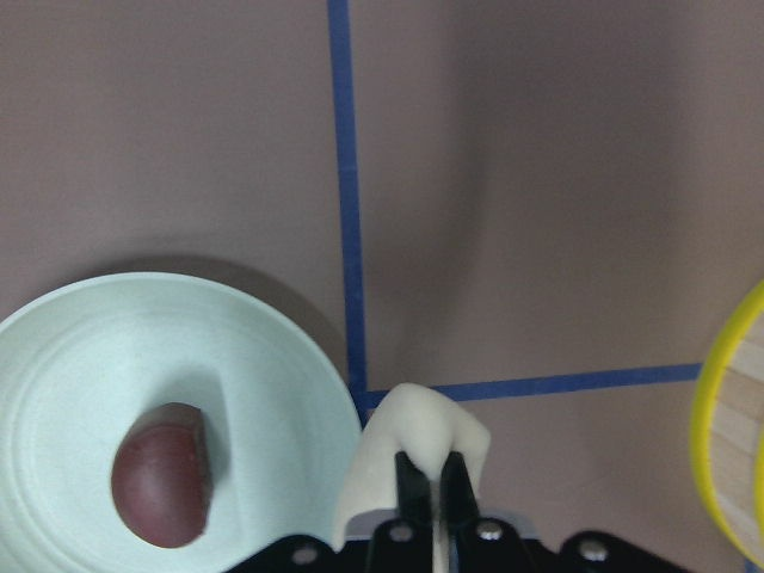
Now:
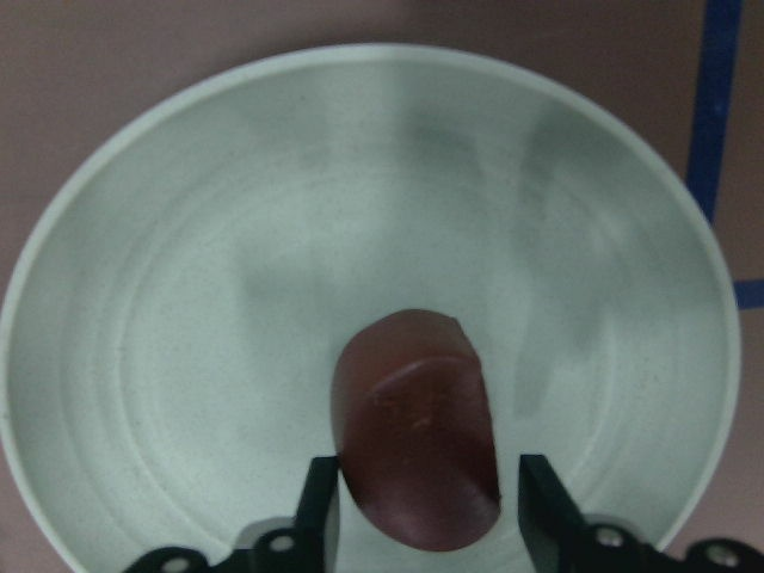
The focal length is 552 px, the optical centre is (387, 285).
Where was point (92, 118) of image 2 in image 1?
[13, 295]
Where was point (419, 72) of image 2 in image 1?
[171, 283]
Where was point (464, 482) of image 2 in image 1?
[192, 499]
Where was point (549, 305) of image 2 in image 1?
[270, 402]
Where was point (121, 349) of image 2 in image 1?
[14, 422]
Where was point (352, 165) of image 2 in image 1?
[152, 322]
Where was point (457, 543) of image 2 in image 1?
[190, 538]
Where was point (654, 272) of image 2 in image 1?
[317, 384]
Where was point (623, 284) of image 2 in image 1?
[307, 390]
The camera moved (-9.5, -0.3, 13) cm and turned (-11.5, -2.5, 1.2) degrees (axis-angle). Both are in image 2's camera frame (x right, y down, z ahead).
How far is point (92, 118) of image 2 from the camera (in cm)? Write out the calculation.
Match in image 1: (13, 295)
Lens distortion: small
Without the rotation = (13, 295) rotated by (11.5, 2.5, -1.2) degrees = (41, 192)
Disparity in y = 192 - 118 = 74 px
Pixels from centre = 192 - 285 = -93 px
Depth = (focal length · move down - pixels from centre · move ahead) / disparity = (552 · (-0.3) - (-93) · 13) / 74 = (-165.6 - (-1209)) / 74 = 1043.4 / 74 = 14.1 cm
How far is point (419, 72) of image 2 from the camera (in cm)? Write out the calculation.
Match in image 1: (171, 283)
Lens distortion: small
Without the rotation = (171, 283) rotated by (11.5, 2.5, -1.2) degrees = (193, 176)
Disparity in x = 193 - 419 = -226 px
Pixels from centre = 193 - 387 = -194 px
Depth = (focal length · move right - pixels from centre · move ahead) / disparity = (552 · (-9.5) - (-194) · 13) / (-226) = (-5244 - (-2522)) / (-226) = -2722 / (-226) = 12.0 cm
